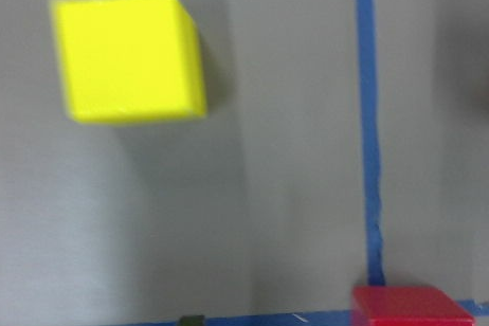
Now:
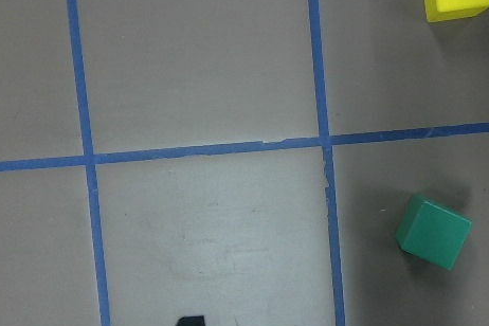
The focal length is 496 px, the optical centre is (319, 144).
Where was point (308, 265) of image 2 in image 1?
out of view
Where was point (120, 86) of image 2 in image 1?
out of view
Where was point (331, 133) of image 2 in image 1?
out of view
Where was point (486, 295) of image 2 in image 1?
out of view
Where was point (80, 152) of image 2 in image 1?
out of view
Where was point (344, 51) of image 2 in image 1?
out of view
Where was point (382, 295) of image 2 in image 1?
out of view
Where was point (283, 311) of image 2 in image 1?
out of view
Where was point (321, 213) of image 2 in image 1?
out of view
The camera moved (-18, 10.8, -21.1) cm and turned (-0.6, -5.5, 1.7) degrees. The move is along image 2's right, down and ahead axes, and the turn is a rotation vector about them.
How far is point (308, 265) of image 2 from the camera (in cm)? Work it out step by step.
Same point in image 1: out of view, so can't triangulate
Estimated depth ≈ 49.4 cm
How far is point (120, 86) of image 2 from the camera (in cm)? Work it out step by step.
Same point in image 1: out of view, so can't triangulate
Estimated depth ≈ 47.9 cm
